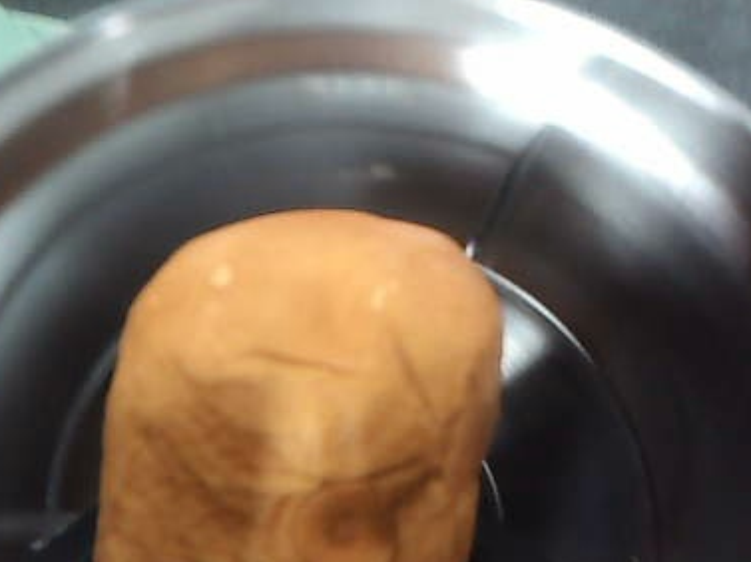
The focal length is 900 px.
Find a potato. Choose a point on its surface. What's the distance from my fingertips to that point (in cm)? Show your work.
Where the fingertips would meet: at (282, 529), depth ≈ 12.3 cm
Potato: at (297, 499), depth ≈ 9.1 cm
Forward = object depth - fingertip depth = 9.1 - 12.3 = -3.2 cm
Right of the fingertips ≈ 0.1 cm
Down from the fingertips ≈ -1.1 cm
Total distance = √(forward² + right² + down²) = √((-3.2)² + 0.1² + (-1.1)²) = 3.4 cm
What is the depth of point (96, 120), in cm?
12.9
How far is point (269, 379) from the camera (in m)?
0.09
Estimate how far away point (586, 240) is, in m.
0.13
